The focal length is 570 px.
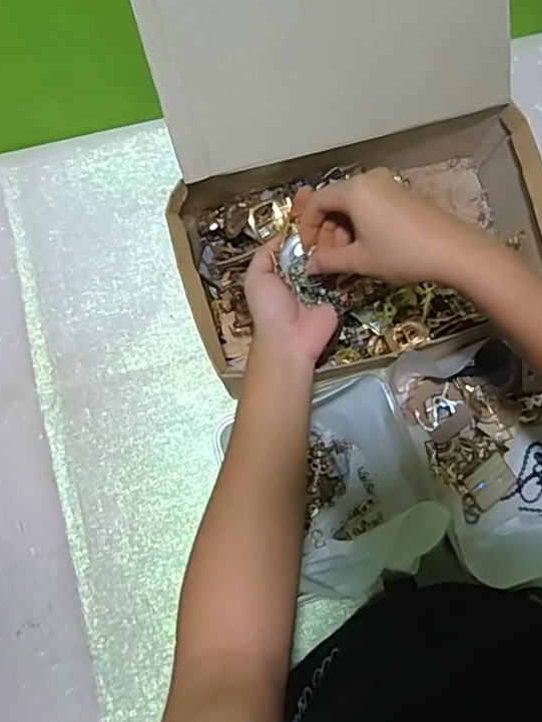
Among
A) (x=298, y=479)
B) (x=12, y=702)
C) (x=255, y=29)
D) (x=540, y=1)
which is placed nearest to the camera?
(x=298, y=479)

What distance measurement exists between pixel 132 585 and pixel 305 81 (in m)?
0.481

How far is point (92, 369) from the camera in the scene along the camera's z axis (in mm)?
581

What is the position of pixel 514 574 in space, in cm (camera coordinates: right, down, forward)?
(19.1, 16.6, 44.9)

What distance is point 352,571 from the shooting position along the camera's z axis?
0.472 metres

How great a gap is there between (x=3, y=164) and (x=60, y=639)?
487 millimetres

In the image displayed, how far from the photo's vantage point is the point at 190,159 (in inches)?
19.22

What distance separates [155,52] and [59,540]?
1.441ft

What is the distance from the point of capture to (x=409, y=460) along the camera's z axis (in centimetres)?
50.5

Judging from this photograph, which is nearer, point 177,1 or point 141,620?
point 177,1

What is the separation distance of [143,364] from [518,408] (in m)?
0.374

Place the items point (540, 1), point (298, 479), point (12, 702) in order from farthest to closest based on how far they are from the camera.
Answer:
point (540, 1) > point (12, 702) > point (298, 479)

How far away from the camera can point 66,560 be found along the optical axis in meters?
0.549

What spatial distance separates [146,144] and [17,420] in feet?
1.057

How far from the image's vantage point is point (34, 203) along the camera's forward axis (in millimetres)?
615

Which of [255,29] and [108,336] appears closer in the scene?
[255,29]

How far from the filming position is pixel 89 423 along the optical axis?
0.569 metres

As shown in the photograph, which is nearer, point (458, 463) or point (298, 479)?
point (298, 479)

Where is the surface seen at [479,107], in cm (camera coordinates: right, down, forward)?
(19.7, -24.0, 51.2)

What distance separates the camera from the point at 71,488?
0.558 m

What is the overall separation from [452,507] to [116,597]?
314mm

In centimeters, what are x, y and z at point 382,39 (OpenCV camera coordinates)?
(10.0, -28.8, 48.4)

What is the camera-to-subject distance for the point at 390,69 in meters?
0.497
